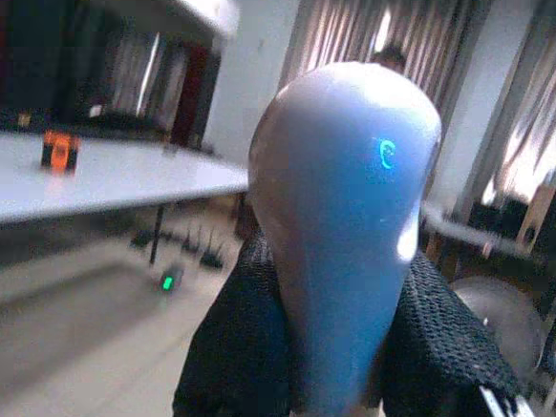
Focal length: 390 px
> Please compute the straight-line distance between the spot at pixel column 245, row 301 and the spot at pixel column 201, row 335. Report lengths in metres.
0.010 m
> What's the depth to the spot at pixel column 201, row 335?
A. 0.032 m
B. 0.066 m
B.
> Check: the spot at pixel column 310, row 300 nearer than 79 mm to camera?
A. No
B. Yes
B.
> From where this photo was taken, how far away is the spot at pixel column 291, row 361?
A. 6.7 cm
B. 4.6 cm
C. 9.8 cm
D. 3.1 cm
A.
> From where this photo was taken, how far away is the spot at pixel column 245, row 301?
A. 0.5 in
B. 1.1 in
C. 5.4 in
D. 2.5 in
D.
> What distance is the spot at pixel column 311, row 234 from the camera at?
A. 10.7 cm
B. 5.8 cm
B.
